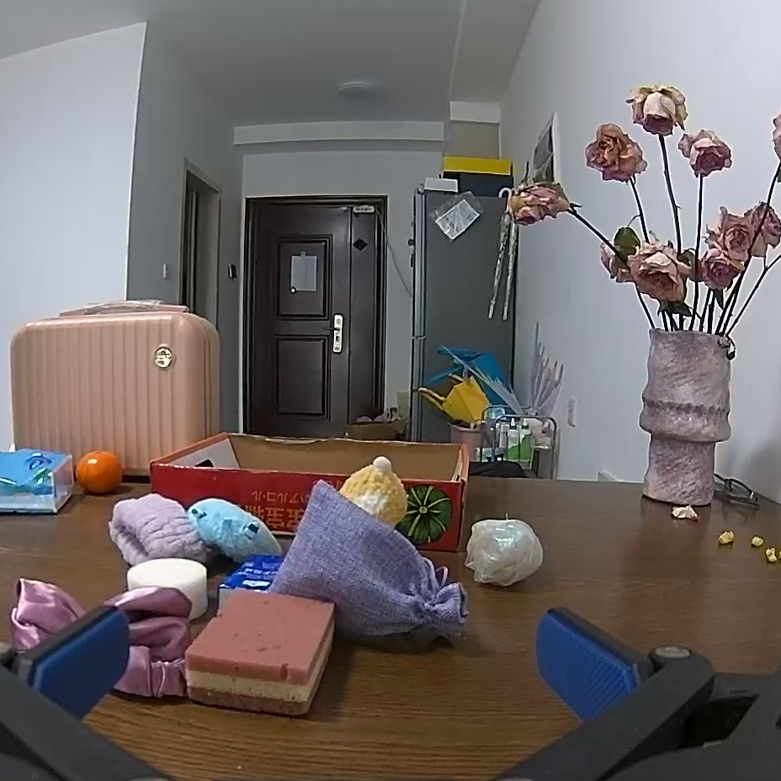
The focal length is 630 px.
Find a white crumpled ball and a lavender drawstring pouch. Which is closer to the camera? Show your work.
White crumpled ball: at (504, 552), depth ≈ 49.5 cm
Lavender drawstring pouch: at (363, 581), depth ≈ 39.5 cm
Compare the depths: 39.5 < 49.5
Closer: lavender drawstring pouch
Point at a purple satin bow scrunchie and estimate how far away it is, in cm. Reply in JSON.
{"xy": [153, 632], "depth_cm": 34.5}
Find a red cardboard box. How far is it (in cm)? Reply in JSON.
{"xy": [250, 485], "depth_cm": 62.9}
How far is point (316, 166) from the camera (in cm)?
476.1
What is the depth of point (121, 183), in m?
2.851
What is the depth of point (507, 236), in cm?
314.2
